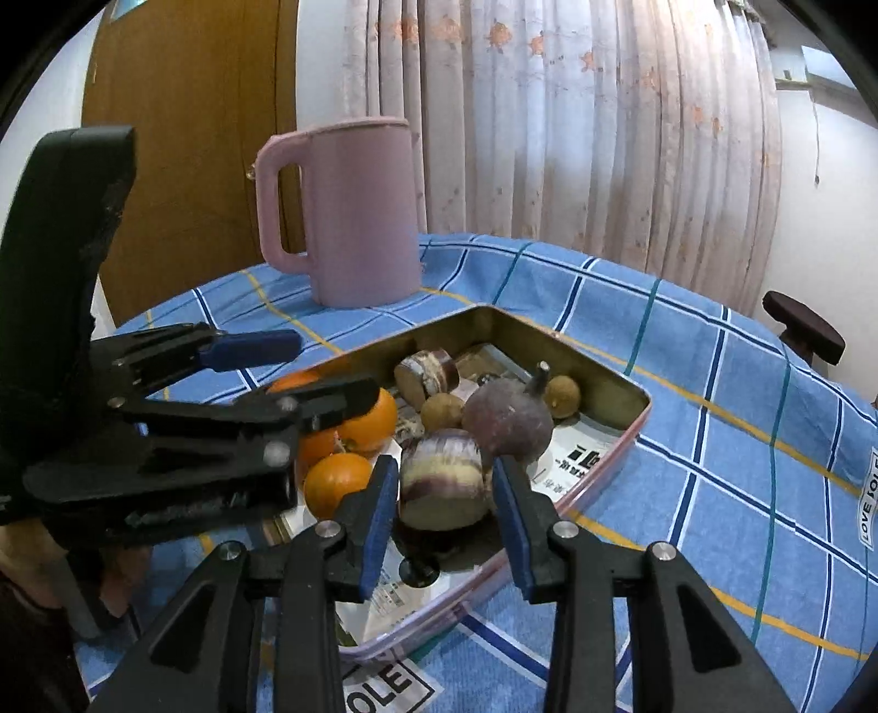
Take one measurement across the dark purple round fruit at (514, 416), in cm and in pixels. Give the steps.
Actual size ≈ 4.7 cm
Edge pixels: (462, 421), (551, 413)
Size in pixels = √((551 - 462)² + (421 - 413)²) = 89 px
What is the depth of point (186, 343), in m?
0.12
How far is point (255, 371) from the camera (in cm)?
26.4
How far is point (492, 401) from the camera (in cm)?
16.8
